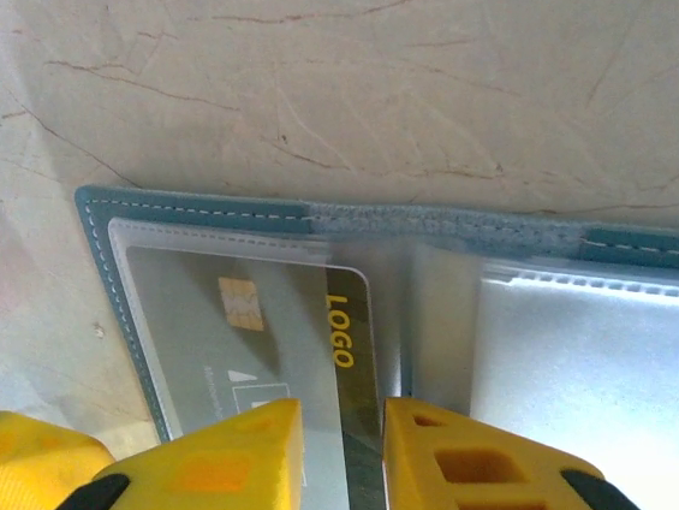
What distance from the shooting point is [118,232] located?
107 millimetres

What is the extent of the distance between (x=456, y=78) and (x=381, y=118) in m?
0.01

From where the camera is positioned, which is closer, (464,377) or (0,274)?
(464,377)

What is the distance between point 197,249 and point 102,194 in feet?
0.10

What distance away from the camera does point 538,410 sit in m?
0.09

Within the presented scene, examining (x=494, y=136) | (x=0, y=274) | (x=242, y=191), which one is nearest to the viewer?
(x=494, y=136)

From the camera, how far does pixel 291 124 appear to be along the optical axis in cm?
8.2

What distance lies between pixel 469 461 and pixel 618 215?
42 mm

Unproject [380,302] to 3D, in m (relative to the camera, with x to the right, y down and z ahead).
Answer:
(0.007, 0.009, 0.086)

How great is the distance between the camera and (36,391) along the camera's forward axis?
16.6cm

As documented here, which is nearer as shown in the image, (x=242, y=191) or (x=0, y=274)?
(x=242, y=191)

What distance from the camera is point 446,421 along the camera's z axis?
7.9 cm

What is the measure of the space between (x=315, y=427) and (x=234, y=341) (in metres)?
0.03

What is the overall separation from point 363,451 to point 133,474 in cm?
5.6

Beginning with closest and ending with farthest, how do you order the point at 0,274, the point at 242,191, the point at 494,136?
1. the point at 494,136
2. the point at 242,191
3. the point at 0,274

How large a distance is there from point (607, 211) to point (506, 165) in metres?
0.02

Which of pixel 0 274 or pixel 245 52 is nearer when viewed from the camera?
pixel 245 52

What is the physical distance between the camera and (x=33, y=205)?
0.12 m

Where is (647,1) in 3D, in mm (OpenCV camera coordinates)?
(37, -31, 57)

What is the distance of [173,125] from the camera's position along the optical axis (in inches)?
3.64

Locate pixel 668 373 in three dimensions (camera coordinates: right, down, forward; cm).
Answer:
(5.1, 1.8, 7.4)

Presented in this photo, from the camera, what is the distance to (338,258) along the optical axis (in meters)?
0.09

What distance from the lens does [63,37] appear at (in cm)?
9.4
